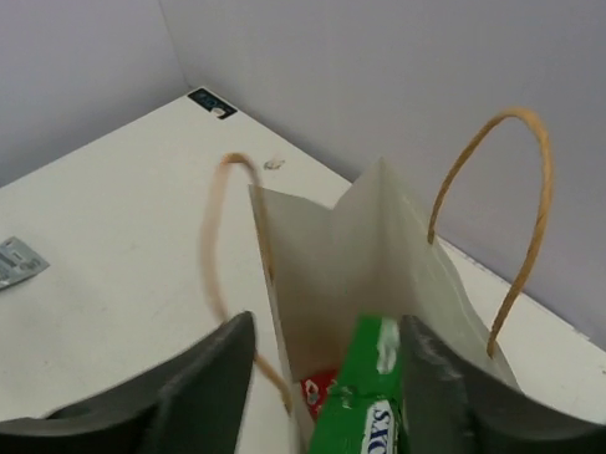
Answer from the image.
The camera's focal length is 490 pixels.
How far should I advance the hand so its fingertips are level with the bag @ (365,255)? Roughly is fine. 15 cm
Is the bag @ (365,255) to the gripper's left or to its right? right
